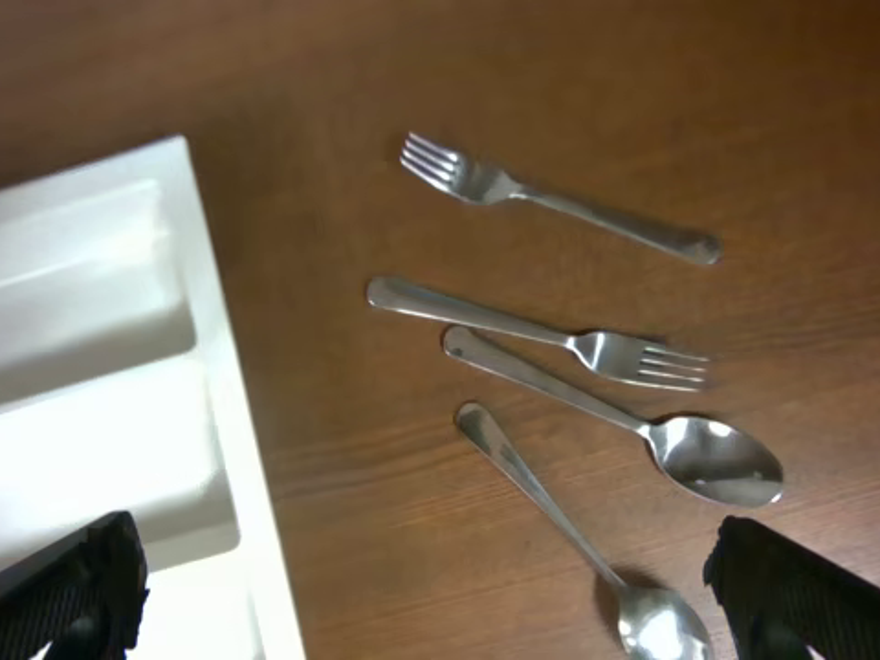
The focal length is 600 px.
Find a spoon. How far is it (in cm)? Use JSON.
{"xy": [714, 459], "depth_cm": 32.3}
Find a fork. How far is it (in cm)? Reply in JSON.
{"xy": [464, 176], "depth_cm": 35.5}
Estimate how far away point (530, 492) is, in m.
0.33
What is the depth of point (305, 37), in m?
0.38
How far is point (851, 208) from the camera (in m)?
0.34
